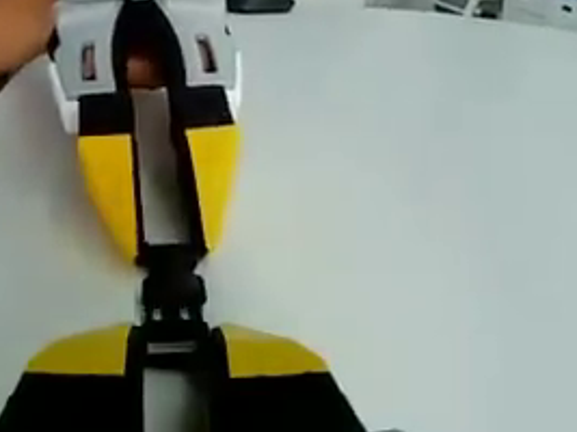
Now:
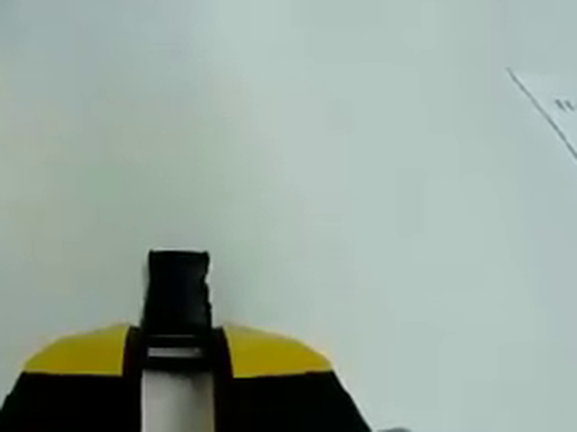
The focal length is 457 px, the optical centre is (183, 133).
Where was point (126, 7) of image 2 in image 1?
[391, 78]
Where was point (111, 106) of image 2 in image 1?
[478, 138]
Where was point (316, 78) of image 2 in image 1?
[547, 118]
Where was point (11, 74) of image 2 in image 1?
[378, 122]
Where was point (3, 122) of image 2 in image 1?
[424, 152]
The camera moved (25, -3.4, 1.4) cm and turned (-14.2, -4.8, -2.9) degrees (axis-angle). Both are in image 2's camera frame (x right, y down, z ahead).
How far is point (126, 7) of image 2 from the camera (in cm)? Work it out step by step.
Same point in image 1: (391, 78)
Lens distortion: too large to triangulate
Depth by eye ≈ 30.8 cm
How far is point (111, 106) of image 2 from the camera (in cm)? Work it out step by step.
Same point in image 1: (478, 138)
Lens distortion: too large to triangulate
Depth by eye ≈ 21.8 cm
